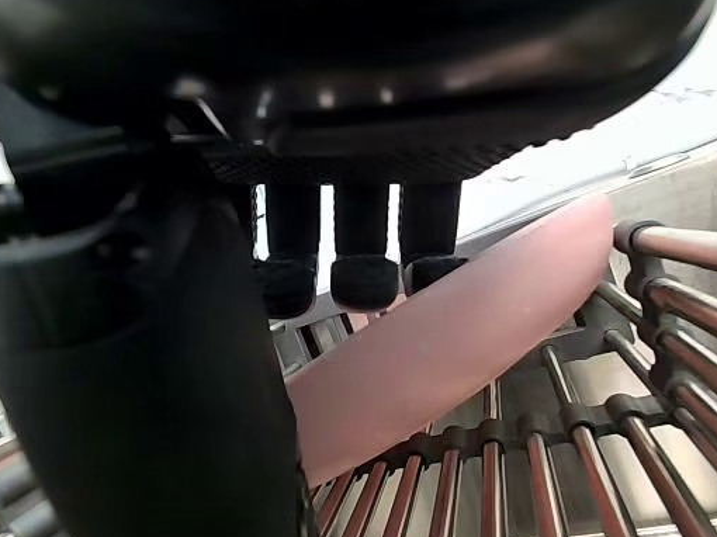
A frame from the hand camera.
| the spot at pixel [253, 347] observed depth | 6.4 cm |
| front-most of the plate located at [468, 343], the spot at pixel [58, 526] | the plate located at [468, 343] |
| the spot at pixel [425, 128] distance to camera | 6.4 cm |
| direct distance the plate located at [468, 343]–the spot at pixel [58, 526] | 16.0 cm |
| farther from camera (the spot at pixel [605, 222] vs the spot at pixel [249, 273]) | the spot at pixel [605, 222] |
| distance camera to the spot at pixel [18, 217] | 4.5 cm |
